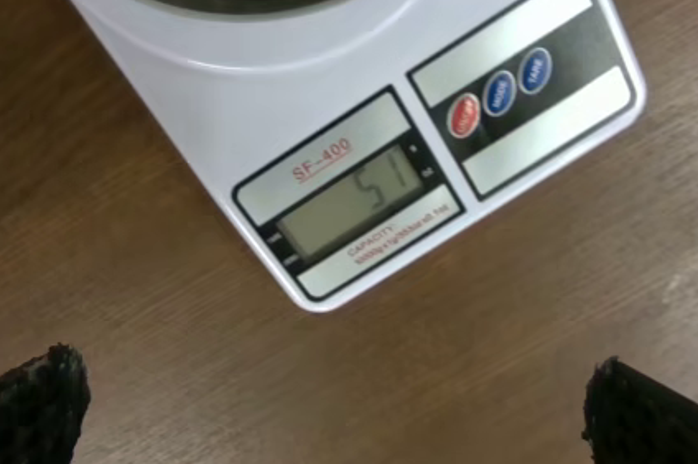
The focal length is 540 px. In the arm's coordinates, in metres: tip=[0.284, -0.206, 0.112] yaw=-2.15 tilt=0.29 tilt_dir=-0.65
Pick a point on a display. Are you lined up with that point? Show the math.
Display: pixel (384, 180)
Where the gripper would land: (338, 240)
Error right in the image ≈ 0.016 m
Error up in the image ≈ 0.023 m
Image right, in the arm's axes = (cos(yaw), sin(yaw)) = (cos(-2.15), sin(-2.15)) = (-0.547, -0.837)
Image up, in the arm's axes = (-sin(yaw), cos(yaw)) = (0.837, -0.547)
Move = error right · image right + error up · image up = 0.016 · (-0.547, -0.837) + 0.023 · (0.837, -0.547) = (0.010, -0.026) m
Goal = tip + move = (0.284, -0.206) + (0.010, -0.026) = (0.294, -0.232) m
Length of the move = √(0.010² + (-0.026)²) = 0.028 m
Lined up (within 0.02 m)? 0.028 ≥ 0.02, so no
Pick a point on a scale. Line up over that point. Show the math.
Scale: pixel (372, 102)
Where the gripper would land: (338, 240)
Error right in the image ≈ 0.011 m
Error up in the image ≈ 0.050 m
Image right, in the arm's axes = (cos(yaw), sin(yaw)) = (cos(-2.15), sin(-2.15)) = (-0.547, -0.837)
Image up, in the arm's axes = (-sin(yaw), cos(yaw)) = (0.837, -0.547)
Move = error right · image right + error up · image up = 0.011 · (-0.547, -0.837) + 0.050 · (0.837, -0.547) = (0.036, -0.037) m
Goal = tip + move = (0.284, -0.206) + (0.036, -0.037) = (0.320, -0.243) m
Length of the move = √(0.036² + (-0.037)²) = 0.052 m
Lined up to begin with (within 0.02 m)? 0.052 ≥ 0.02, so no
